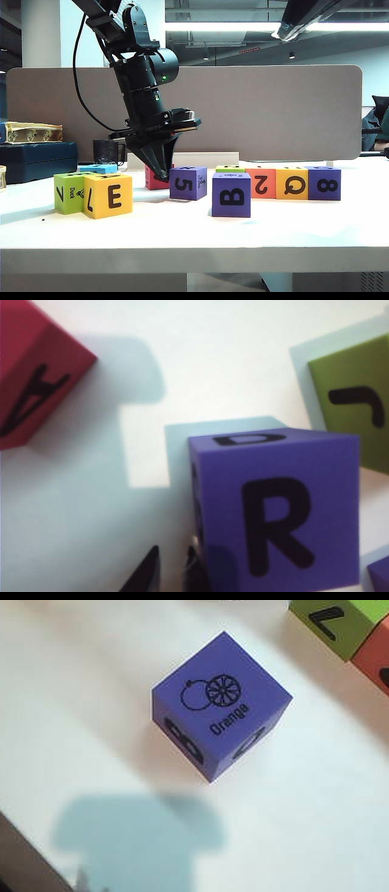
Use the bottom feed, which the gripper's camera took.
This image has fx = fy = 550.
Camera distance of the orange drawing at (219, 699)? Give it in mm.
282 millimetres
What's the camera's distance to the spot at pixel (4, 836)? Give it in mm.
1028 millimetres
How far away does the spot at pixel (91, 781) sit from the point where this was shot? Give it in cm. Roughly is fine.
32 centimetres
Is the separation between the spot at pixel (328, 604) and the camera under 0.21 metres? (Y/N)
N
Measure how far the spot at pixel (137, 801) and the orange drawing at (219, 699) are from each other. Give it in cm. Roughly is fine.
8 centimetres
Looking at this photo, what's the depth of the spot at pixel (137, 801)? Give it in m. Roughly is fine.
0.32 metres
